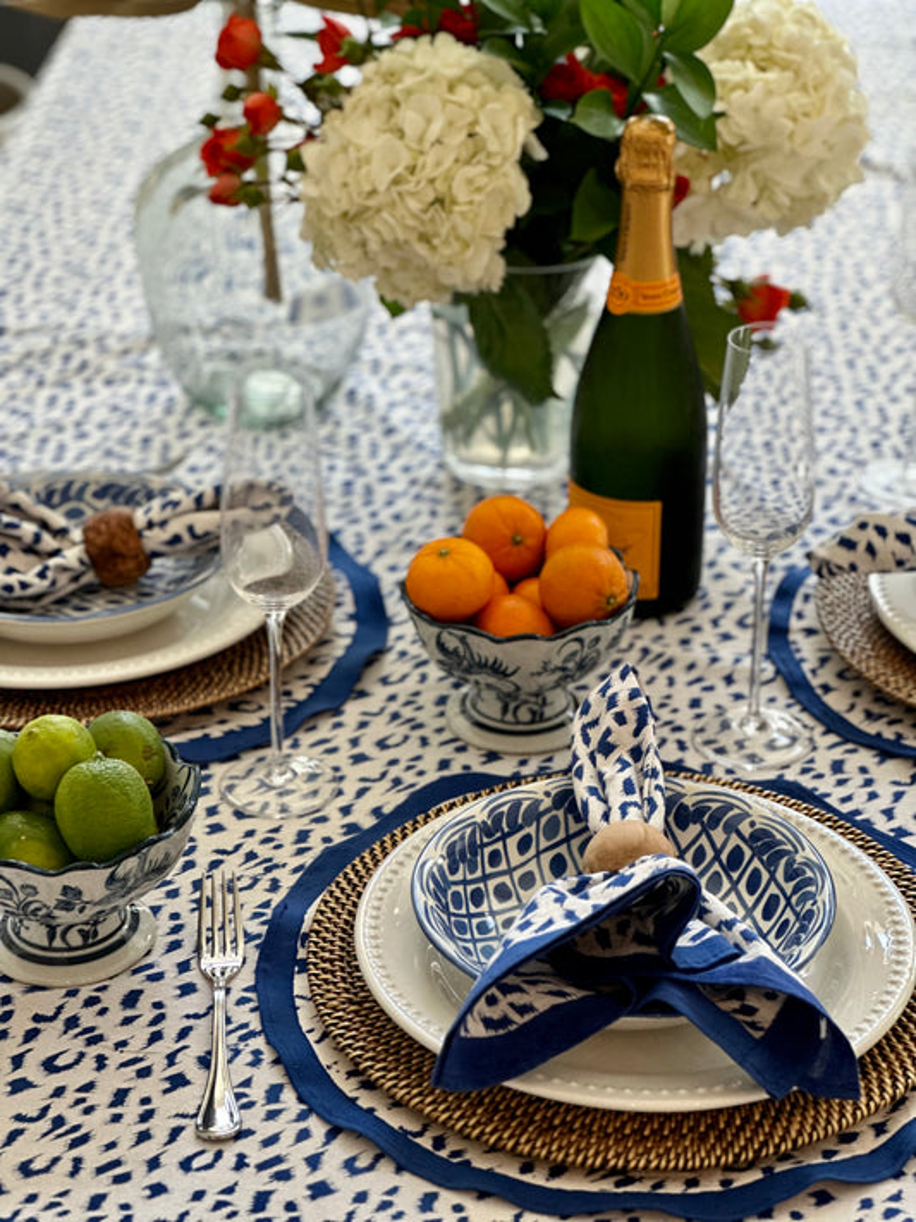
- size check: the champagne bottle or the blue and white porcelain bowl located at column 555, row 843, which wins?
A: the blue and white porcelain bowl
B: the champagne bottle
- B
- Distance, the folded napkin knot located at column 636, row 946 to the blue and white porcelain bowl located at column 555, row 843?
A: 0.42 m
B: 0.23 m
C: 0.12 m
D: 0.06 m
- C
- How long is the clear drinking glass located at column 762, row 518, as best you can tell?
A: 0.13 m
B: 0.24 m
- B
- Ignore everything else; how wide is the champagne bottle?
A: 0.08 m
B: 0.15 m
C: 0.28 m
D: 0.54 m
- A
- will need to grip the folded napkin knot located at column 636, row 946, how wide is it
A: 0.38 m
B: 1.66 m
C: 0.18 m
D: 0.80 m
- C
